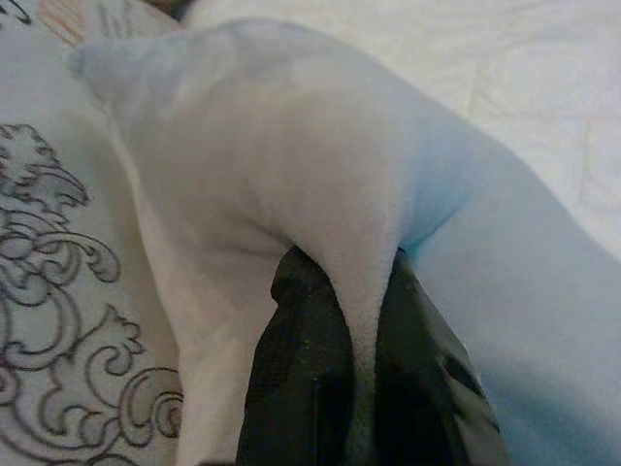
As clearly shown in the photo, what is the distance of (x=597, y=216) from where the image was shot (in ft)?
0.927

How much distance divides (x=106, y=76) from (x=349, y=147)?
22.0 cm

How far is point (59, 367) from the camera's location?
13.4 centimetres

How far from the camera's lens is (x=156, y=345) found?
0.162 meters

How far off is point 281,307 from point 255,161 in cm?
4.8

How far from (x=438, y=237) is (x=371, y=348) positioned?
50mm

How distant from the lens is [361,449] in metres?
0.063

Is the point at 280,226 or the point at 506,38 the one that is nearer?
the point at 280,226

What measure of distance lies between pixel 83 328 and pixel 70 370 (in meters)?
0.017

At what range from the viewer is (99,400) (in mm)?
136

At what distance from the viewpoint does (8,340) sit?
128mm

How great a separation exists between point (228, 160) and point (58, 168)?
0.451ft

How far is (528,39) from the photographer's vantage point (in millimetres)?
398

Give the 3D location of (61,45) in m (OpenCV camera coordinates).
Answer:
(-0.193, -0.146, 0.295)

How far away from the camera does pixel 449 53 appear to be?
1.434 feet

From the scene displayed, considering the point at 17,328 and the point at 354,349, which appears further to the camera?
the point at 17,328

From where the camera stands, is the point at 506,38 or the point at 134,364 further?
the point at 506,38

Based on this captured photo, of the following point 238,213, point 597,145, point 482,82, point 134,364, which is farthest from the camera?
point 482,82

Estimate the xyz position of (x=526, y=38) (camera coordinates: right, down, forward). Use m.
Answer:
(0.215, -0.204, 0.399)

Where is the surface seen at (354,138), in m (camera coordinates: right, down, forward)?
(0.008, -0.020, 0.081)

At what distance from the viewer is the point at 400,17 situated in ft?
1.671

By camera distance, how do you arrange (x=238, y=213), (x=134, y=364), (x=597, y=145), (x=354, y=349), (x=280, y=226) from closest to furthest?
(x=354, y=349) → (x=280, y=226) → (x=238, y=213) → (x=134, y=364) → (x=597, y=145)

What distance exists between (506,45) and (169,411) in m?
0.449
